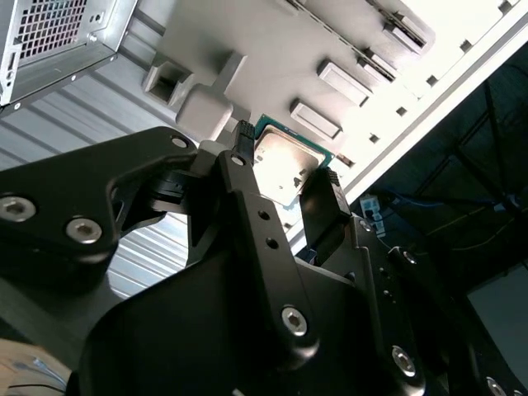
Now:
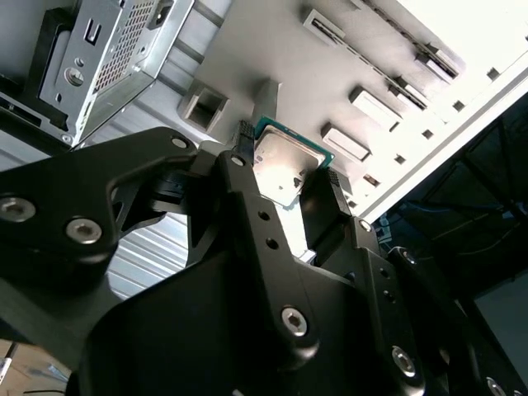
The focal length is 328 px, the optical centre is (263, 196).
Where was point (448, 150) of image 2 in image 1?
[422, 128]
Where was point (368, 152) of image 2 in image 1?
[339, 129]
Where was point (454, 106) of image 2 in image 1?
[428, 80]
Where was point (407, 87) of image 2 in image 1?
[374, 58]
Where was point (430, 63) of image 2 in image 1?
[396, 31]
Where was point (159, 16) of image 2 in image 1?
out of view
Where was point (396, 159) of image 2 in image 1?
[370, 138]
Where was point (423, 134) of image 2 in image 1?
[397, 111]
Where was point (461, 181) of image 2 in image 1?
[454, 175]
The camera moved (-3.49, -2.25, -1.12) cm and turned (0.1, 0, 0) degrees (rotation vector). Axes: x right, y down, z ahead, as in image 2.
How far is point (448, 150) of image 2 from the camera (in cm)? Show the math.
Same point in image 1: (422, 128)
Lens distortion: small
With the camera's turn undone = (422, 128) rotated by (-0.1, 0, 0) degrees = (422, 129)
Disparity in x = 422 − 448 = -26 px
Pixels from centre = 422 − 263 = 159 px
Depth = (focal length × move right − pixels from centre × move ahead) ÷ disparity = (328 × (-3.49) − 159 × (-1.12)) ÷ (-26) = (-1144.72 − (-178.08)) ÷ (-26) = -966.64 ÷ (-26) = 37.2 cm
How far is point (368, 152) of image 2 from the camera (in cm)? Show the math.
Same point in image 1: (339, 129)
Lens distortion: small
With the camera's turn undone = (339, 129) rotated by (-0.1, 0, 0) degrees = (339, 130)
Disparity in x = 339 − 368 = -29 px
Pixels from centre = 339 − 263 = 76 px
Depth = (focal length × move right − pixels from centre × move ahead) ÷ disparity = (328 × (-3.49) − 76 × (-1.12)) ÷ (-29) = (-1144.72 − (-85.12)) ÷ (-29) = -1059.6 ÷ (-29) = 36.5 cm
